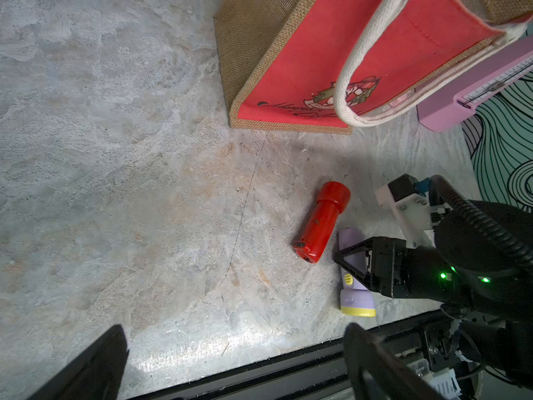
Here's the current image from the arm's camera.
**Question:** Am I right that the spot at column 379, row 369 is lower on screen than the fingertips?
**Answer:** Yes.

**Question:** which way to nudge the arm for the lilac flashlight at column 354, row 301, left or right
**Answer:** Right.

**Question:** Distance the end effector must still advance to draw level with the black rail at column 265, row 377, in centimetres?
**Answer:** Approximately 10.3 cm.

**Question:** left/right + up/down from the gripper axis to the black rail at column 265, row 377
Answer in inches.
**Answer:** Right 1.6 in; down 9.2 in.

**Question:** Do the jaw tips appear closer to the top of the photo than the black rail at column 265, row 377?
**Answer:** Yes.

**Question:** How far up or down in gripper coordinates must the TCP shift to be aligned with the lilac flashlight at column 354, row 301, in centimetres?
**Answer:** Down 17.4 cm.

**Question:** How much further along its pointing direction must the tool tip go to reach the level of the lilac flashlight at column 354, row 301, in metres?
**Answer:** Approximately 0.165 m.

